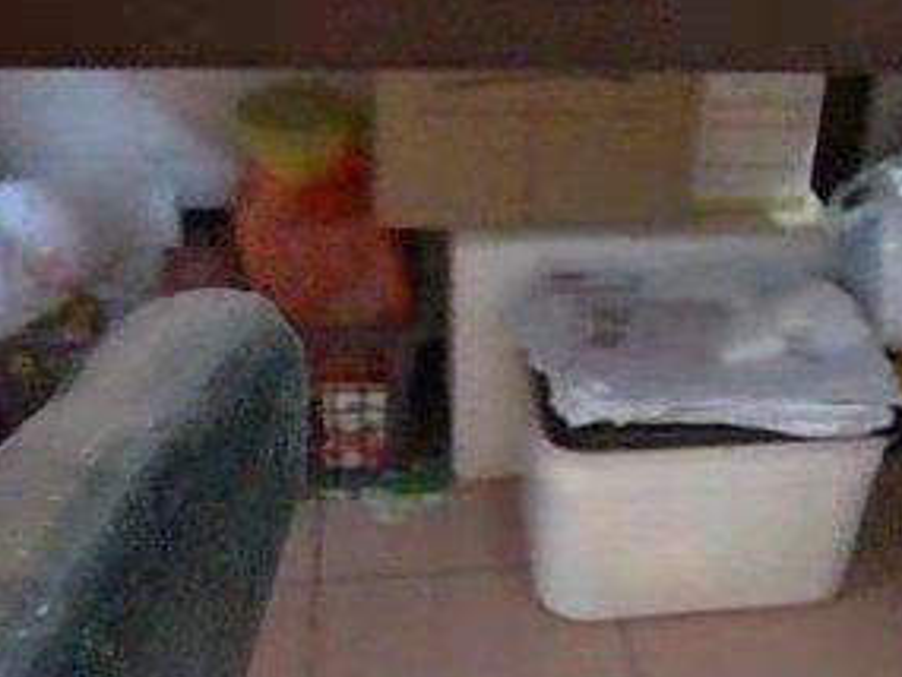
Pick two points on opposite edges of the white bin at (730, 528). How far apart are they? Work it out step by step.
Physical size ≈ 30.0 cm
Endpoints: (527, 509), (855, 540)
Apparent size = √((855 − 527)² + (540 − 509)²) = 329 px
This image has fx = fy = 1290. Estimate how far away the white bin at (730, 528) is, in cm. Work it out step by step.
Depth = focal length × physical size ÷ apparent size = 1290 × 30.0 ÷ 329 = 117.6 cm
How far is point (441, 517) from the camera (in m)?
1.27
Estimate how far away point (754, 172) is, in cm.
126.8
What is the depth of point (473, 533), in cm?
125.8
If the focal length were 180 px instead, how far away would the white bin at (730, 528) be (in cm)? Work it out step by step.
Depth = focal length × physical size ÷ apparent size = 180 × 30.0 ÷ 329 = 16.4 cm
